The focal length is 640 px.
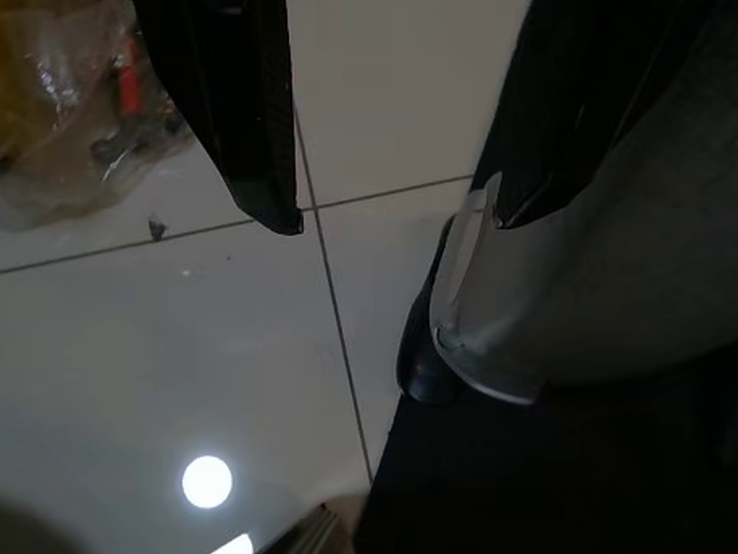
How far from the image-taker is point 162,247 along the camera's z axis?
65.7 cm

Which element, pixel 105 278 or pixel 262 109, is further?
pixel 105 278

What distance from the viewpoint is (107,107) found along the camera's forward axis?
2.105 ft

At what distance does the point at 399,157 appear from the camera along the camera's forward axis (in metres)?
0.694

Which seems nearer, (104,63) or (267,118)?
(267,118)

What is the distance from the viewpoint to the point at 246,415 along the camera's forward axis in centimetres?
62.3

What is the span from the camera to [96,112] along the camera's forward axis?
63.0 cm

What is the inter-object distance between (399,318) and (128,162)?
0.325m

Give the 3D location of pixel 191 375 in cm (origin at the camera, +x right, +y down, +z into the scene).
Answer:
(-17.8, 9.9, 63.1)

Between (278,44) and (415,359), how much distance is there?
55.0 centimetres

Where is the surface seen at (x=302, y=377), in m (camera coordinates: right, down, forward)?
(-0.066, 0.100, 0.632)

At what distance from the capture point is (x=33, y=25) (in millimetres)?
563

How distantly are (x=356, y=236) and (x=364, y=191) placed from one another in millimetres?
52

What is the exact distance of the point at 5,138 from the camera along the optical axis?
583 millimetres

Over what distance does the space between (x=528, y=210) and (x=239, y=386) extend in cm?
55.5

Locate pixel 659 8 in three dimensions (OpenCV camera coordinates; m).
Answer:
(0.033, -0.030, 0.074)

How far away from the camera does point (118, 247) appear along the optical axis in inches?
25.77

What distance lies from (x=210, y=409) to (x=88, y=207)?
0.248 m

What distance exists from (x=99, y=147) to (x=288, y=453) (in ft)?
1.190

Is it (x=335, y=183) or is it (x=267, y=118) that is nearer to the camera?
(x=267, y=118)

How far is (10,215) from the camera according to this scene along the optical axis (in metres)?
0.651
